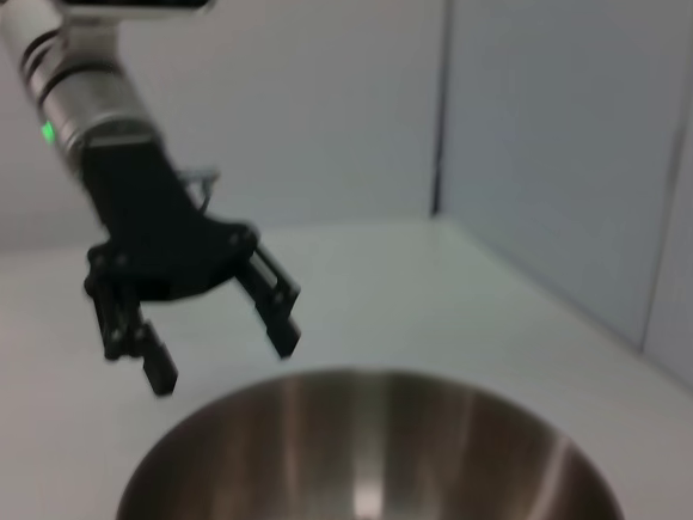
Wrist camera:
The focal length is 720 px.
Depth comparison between point (587, 397) and point (38, 260): which is farther? Answer: Point (38, 260)
What is the depth value of point (639, 384) (inches)? No need to be exact. Answer: Approx. 22 inches
Quick one: point (465, 10) nearer the lens than point (678, 403)? Answer: No
How far off is point (623, 248) from point (209, 364) (inches)? No need to be exact. Answer: Approx. 14 inches
Distance of point (209, 364) from camera < 50 inches? Answer: Yes
depth of point (623, 248)
Report lengths in inches. No need to be exact. Answer: Approx. 25 inches
what is distance between point (639, 384) and point (465, 10)
Report lengths in inches. No need to be exact. Answer: Approx. 18 inches
